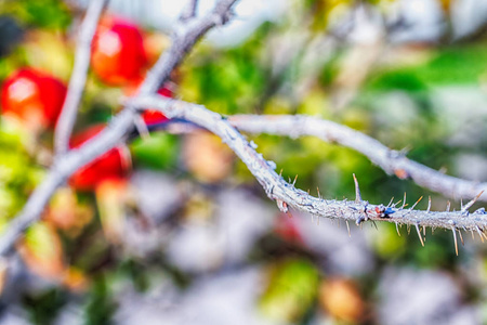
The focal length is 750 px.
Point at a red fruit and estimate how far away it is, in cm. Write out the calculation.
Position in the image: (118, 52)
Endpoints: (116, 18), (119, 85)
Span in pixels = √((119 − 116)² + (85 − 18)²) = 67 px
Actual span ≈ 2.3 cm
Distance from the camera = focal length × actual span ÷ span in pixels = 750 × 2.3 ÷ 67 = 25.7 cm
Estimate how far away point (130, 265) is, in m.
0.33
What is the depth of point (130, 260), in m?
0.33
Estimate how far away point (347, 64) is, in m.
0.33
